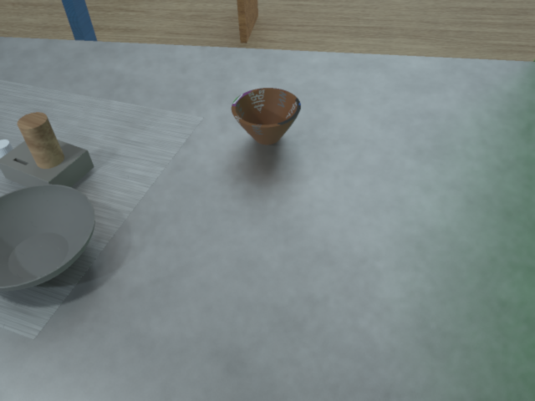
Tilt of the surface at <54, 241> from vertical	90°
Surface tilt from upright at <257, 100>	27°
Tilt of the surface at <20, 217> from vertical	50°
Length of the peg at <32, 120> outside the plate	2 in
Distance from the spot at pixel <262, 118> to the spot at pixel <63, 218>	10 in
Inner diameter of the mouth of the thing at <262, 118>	3 in
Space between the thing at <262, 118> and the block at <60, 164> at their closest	7 in
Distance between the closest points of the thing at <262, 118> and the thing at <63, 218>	7 in
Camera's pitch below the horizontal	45°
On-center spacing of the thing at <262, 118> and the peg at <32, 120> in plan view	10 in
